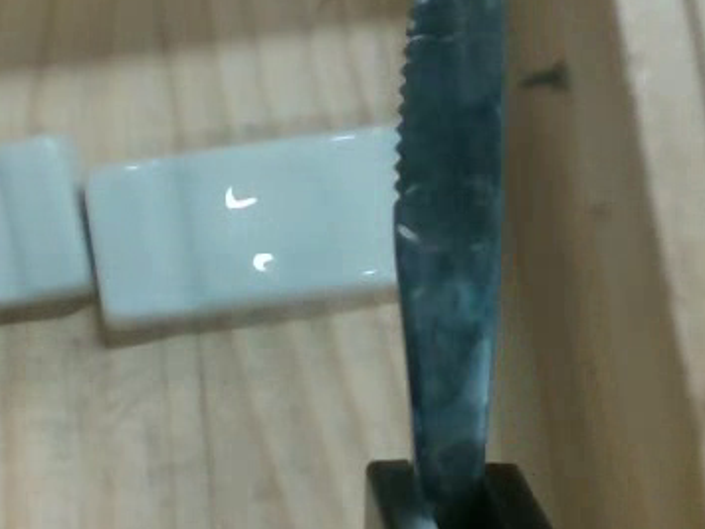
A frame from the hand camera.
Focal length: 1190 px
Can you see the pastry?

no

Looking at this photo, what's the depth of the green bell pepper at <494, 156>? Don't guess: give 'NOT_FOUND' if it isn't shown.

NOT_FOUND

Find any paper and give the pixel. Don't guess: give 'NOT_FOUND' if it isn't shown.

NOT_FOUND

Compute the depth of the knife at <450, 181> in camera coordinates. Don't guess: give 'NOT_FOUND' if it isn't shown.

17.0 centimeters

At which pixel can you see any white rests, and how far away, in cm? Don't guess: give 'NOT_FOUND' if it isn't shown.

<60, 236>, 32.6 centimeters

